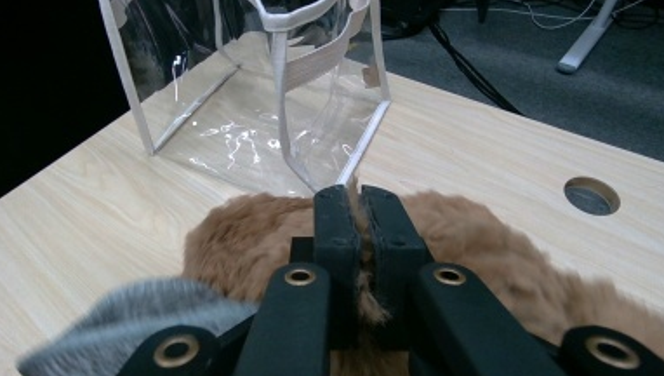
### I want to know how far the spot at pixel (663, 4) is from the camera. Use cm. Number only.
173.5

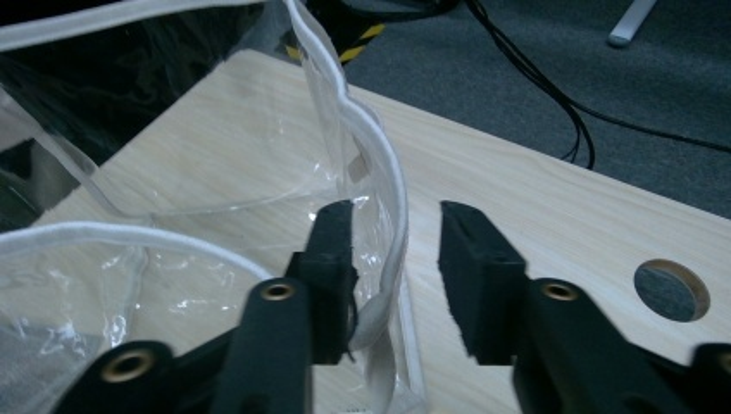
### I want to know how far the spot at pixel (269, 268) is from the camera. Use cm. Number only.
33.3

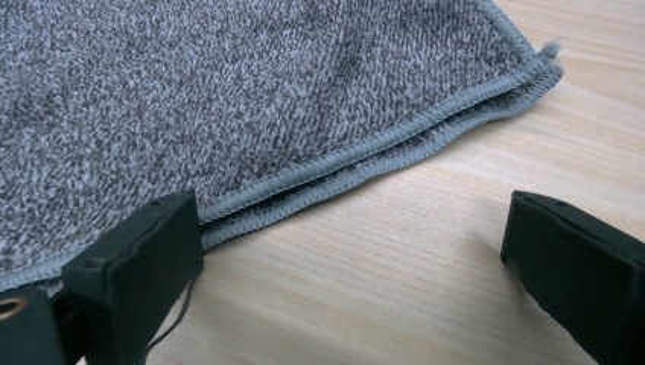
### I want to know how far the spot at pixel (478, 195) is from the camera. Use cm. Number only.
11.6

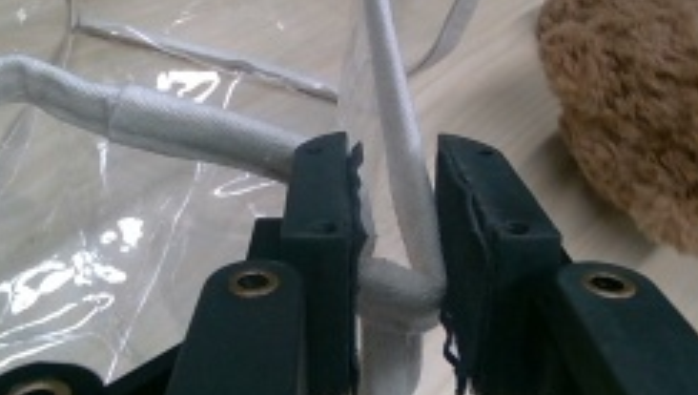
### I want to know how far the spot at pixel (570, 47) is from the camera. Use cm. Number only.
34.3

